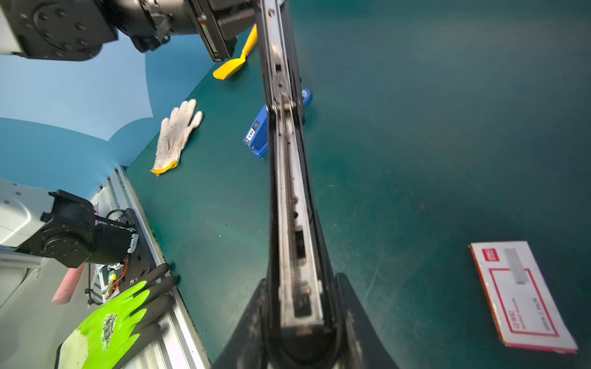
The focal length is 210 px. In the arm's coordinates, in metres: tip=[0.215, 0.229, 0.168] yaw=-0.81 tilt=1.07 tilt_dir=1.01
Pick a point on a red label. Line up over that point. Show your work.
Red label: pixel (490, 255)
Going straight down, the gripper lands at: (357, 296)
Gap right in the picture ≈ 0.122 m
Gap up in the picture ≈ 0.028 m
Picture right, in the arm's axes = (cos(yaw), sin(yaw)) = (cos(-0.81), sin(-0.81)) = (0.689, -0.724)
Picture up, in the arm's axes = (-sin(yaw), cos(yaw)) = (0.724, 0.689)
Move = gap right × picture right + gap up × picture up = 0.122 × (0.689, -0.724) + 0.028 × (0.724, 0.689) = (0.104, -0.069) m
Goal = tip + move = (0.215, 0.229) + (0.104, -0.069) = (0.319, 0.160) m
Distance to move = √(0.104² + (-0.069)²) = 0.125 m
Lined up already (within 0.02 m)? 0.125 ≥ 0.02, so no
